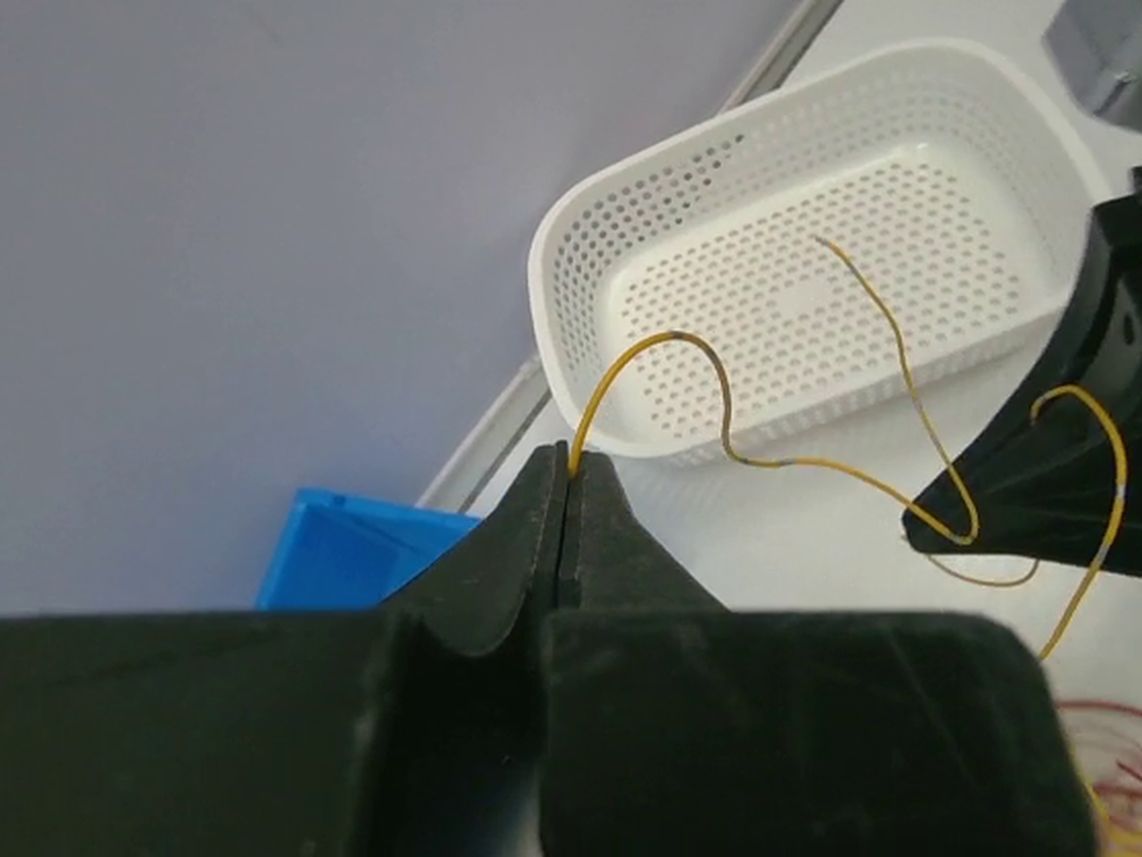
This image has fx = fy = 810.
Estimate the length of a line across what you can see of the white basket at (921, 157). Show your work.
Real span ~ 35.8 cm
Edges: (542, 356), (1083, 148)
Apparent span = sqrt((1083 - 542)**2 + (356 - 148)**2) = 580 px
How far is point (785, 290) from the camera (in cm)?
60.0
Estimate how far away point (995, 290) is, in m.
0.542
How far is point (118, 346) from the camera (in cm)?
41.6
